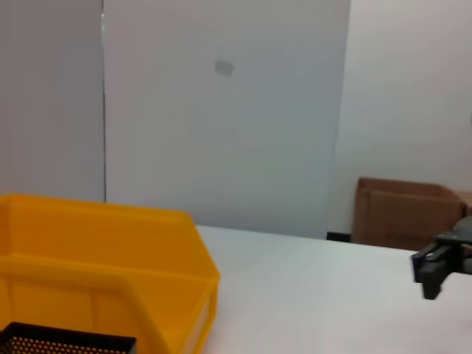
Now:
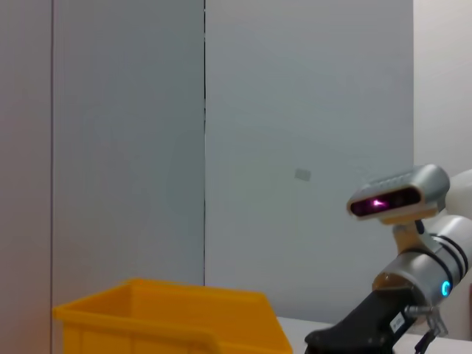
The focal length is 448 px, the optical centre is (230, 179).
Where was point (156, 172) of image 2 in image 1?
[38, 50]
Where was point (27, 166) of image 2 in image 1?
out of view
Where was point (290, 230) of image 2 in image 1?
[207, 131]
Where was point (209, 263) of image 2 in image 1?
[111, 167]
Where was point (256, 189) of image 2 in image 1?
[168, 80]
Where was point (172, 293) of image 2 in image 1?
[67, 212]
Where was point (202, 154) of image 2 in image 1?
[100, 32]
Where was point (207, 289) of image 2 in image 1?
[114, 207]
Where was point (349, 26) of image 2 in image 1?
out of view
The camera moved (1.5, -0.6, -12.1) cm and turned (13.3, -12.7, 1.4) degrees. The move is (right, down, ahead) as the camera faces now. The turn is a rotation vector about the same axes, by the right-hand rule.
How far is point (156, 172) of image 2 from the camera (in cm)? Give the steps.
Same point in image 1: (38, 50)
Lens distortion: small
Corrected for the turn = (38, 50) rotated by (-13.3, 12.7, -1.4) degrees = (150, 165)
Disparity in y = 165 - 172 = -7 px, too small to triangulate
Estimated depth ≈ 74.8 cm
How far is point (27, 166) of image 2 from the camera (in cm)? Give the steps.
Same point in image 1: out of view, so can't triangulate
Estimated depth ≈ 50.3 cm
